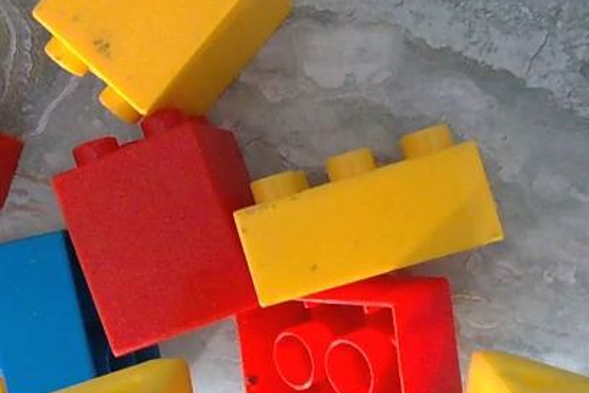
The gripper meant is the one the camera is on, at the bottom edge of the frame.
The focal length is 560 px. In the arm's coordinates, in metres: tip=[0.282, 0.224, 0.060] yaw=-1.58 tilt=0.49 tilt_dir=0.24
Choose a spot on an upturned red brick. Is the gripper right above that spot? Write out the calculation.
Upturned red brick: at (352, 364)
Going straight down, the gripper lands at: (343, 347)
Gap right in the picture ≈ 0.002 m
Gap up in the picture ≈ -0.004 m
Picture right, in the arm's axes = (cos(yaw), sin(yaw)) = (cos(-1.58), sin(-1.58)) = (-0.009, -1.000)
Picture up, in the arm's axes = (-sin(yaw), cos(yaw)) = (1.000, -0.009)
Move = gap right · picture right + gap up · picture up = 0.002 · (-0.009, -1.000) + (-0.004) · (1.000, -0.009) = (-0.004, -0.002) m
Target = tip + move = (0.282, 0.224) + (-0.004, -0.002) = (0.278, 0.222) m
Distance to move = √((-0.004)² + (-0.002)²) = 0.004 m
Lined up (within 0.02 m)? 0.004 < 0.02, so yes
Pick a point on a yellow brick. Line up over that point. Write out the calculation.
Yellow brick: at (366, 220)
Going straight down, the gripper lands at: (343, 347)
Gap right in the picture ≈ 0.006 m
Gap up in the picture ≈ 0.025 m
Picture right, in the arm's axes = (cos(yaw), sin(yaw)) = (cos(-1.58), sin(-1.58)) = (-0.009, -1.000)
Picture up, in the arm's axes = (-sin(yaw), cos(yaw)) = (1.000, -0.009)
Move = gap right · picture right + gap up · picture up = 0.006 · (-0.009, -1.000) + 0.025 · (1.000, -0.009) = (0.025, -0.006) m
Target = tip + move = (0.282, 0.224) + (0.025, -0.006) = (0.307, 0.218) m
Distance to move = √(0.025² + (-0.006)²) = 0.026 m
Lined up already (within 0.02 m)? 0.026 ≥ 0.02, so no
